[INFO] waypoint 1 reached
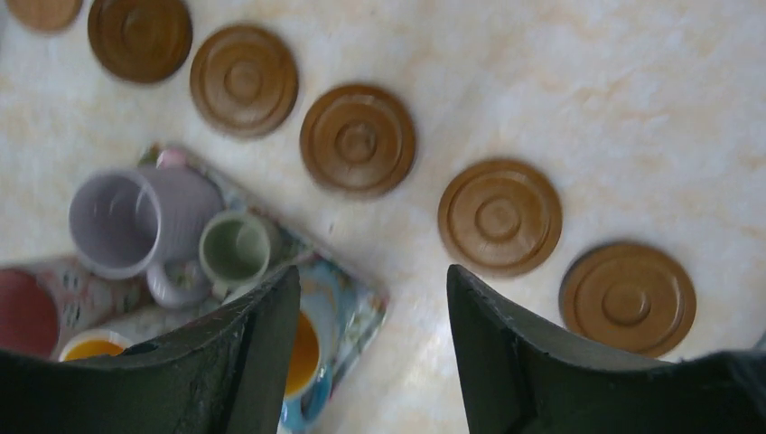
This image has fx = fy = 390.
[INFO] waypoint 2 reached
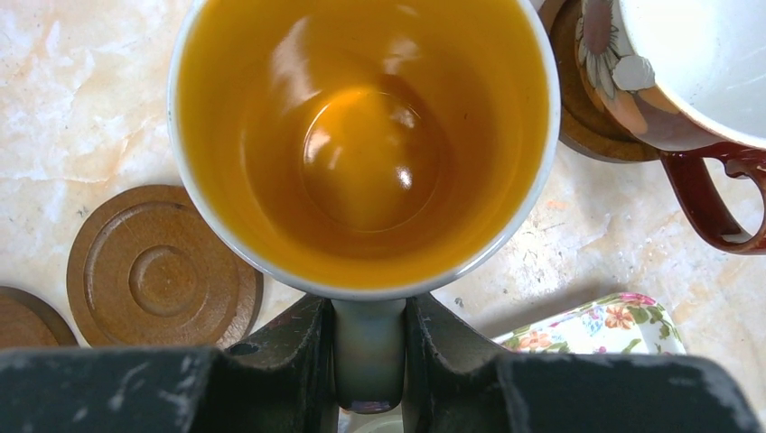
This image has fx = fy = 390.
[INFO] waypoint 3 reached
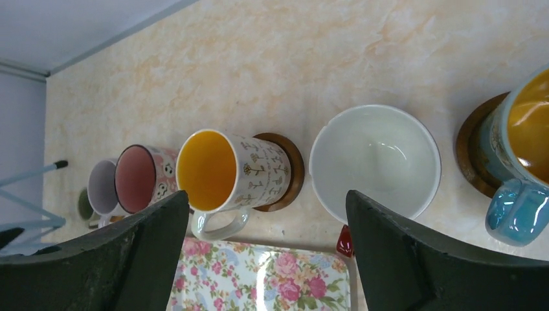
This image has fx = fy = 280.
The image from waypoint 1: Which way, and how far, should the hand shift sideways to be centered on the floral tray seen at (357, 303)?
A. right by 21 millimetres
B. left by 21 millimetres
B
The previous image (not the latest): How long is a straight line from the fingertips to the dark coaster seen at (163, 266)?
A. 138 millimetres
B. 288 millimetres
A
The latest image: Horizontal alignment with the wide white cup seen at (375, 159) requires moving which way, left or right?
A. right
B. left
A
